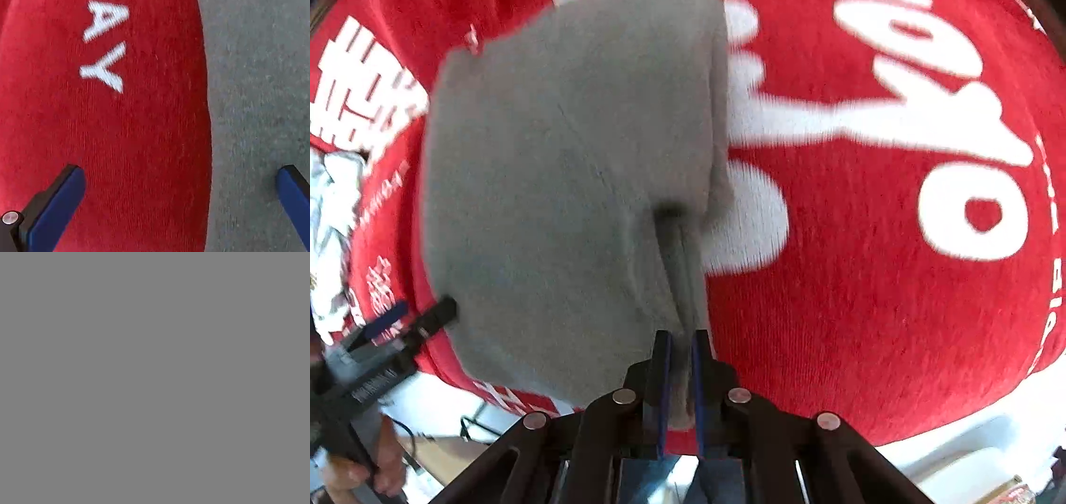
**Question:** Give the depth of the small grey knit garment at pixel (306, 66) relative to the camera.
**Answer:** 96mm.

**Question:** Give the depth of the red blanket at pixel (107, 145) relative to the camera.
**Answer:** 167mm.

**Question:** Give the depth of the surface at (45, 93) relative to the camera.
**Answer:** 179mm.

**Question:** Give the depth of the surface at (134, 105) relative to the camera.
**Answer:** 161mm.

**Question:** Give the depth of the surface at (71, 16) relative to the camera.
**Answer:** 172mm.

